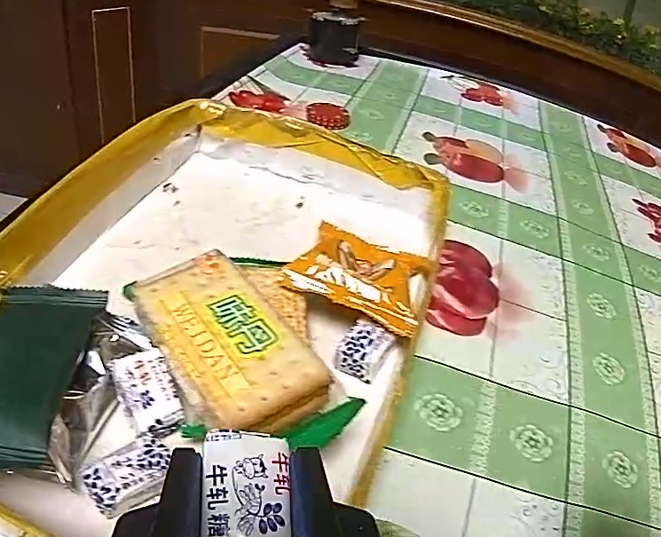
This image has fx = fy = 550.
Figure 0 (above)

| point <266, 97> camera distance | 20 inches. |
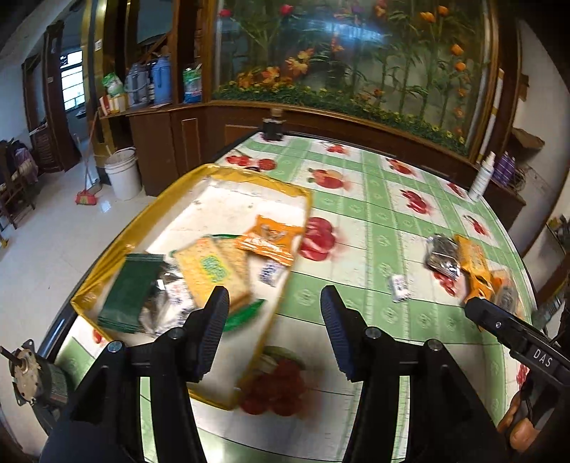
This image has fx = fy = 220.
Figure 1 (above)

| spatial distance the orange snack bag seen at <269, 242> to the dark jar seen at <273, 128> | 17 inches. |
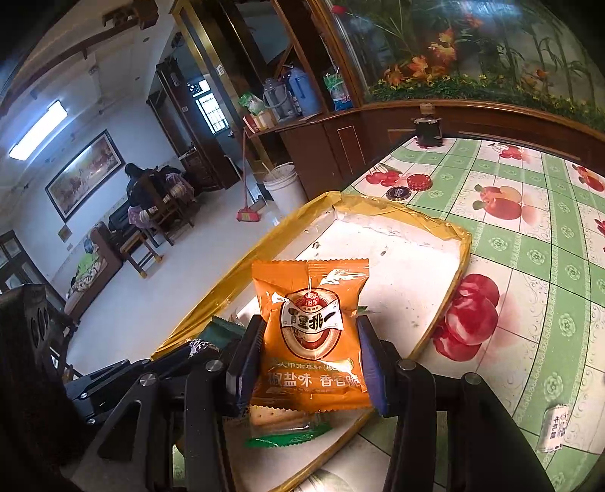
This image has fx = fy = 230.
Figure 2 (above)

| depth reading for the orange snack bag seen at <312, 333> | 4 inches. |
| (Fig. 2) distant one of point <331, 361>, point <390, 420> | Point <390, 420>. |
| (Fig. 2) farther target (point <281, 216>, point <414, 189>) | Point <281, 216>. |
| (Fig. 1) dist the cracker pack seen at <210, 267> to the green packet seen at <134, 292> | 3 inches. |
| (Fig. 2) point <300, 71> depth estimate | 45 inches. |
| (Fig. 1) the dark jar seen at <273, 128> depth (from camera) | 22 inches. |
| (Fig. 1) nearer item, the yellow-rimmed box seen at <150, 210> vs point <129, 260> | Point <129, 260>. |
